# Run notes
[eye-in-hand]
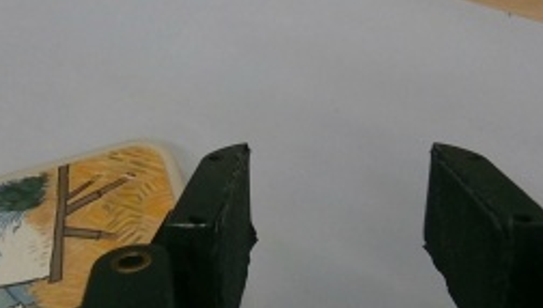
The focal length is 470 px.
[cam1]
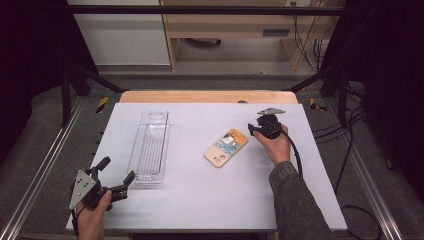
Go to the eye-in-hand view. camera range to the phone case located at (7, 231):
15.1 cm
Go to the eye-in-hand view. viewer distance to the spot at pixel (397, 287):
15.0 cm
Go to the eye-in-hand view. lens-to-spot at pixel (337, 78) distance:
20.0 cm
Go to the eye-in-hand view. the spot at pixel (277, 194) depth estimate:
17.0 cm
